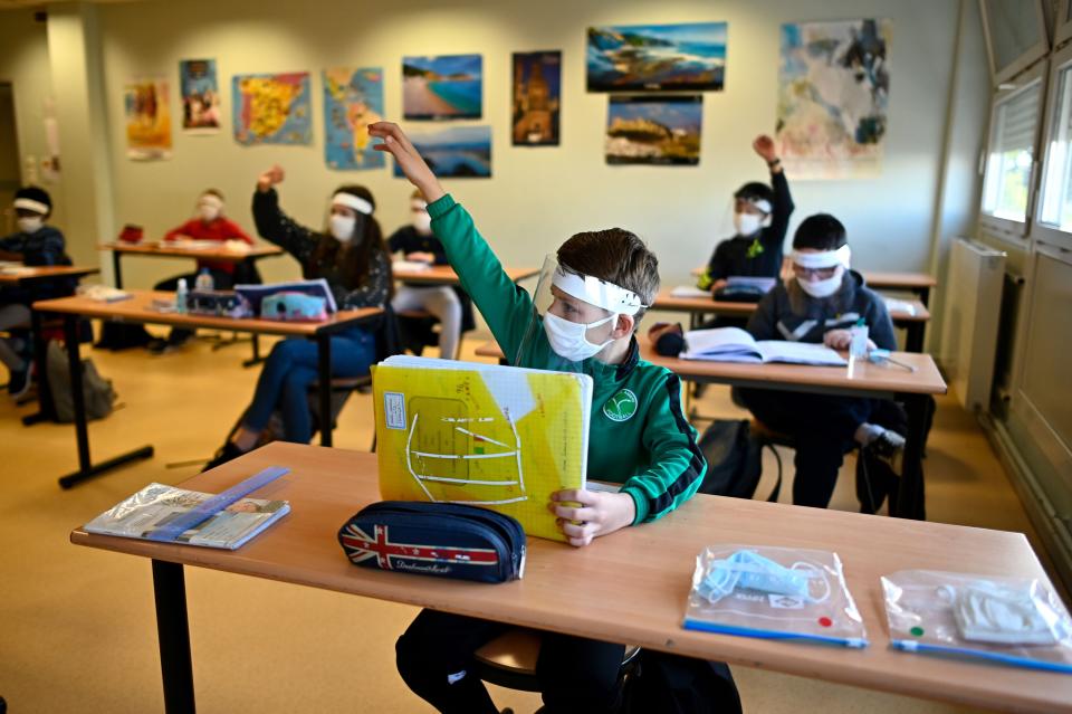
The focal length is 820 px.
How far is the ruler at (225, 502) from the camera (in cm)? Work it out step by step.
Opposite edges: (156, 541), (285, 467)
Physical size: about 23.8 cm
Size in pixels = sqrt((285 - 156)^2 + (541 - 467)^2) = 149 px
Depth = focal length * physical size / size in pixels = 820 * 23.8 / 149 = 131.0 cm
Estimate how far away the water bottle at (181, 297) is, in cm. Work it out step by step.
Opposite edges: (183, 278), (182, 313)
Physical size: about 13.9 cm
Size in pixels = sqrt((183 - 182)^2 + (313 - 278)^2) = 35 px
Depth = focal length * physical size / size in pixels = 820 * 13.9 / 35 = 325.7 cm
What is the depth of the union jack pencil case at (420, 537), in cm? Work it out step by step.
Opposite edges: (338, 531), (525, 554)
Physical size: about 25.2 cm
Size in pixels = sqrt((525 - 338)^2 + (554 - 531)^2) = 188 px
Depth = focal length * physical size / size in pixels = 820 * 25.2 / 188 = 109.9 cm
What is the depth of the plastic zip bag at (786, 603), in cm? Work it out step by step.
Opposite edges: (682, 620), (868, 640)
Physical size: about 23.6 cm
Size in pixels = sqrt((868 - 682)^2 + (640 - 620)^2) = 187 px
Depth = focal length * physical size / size in pixels = 820 * 23.6 / 187 = 103.5 cm
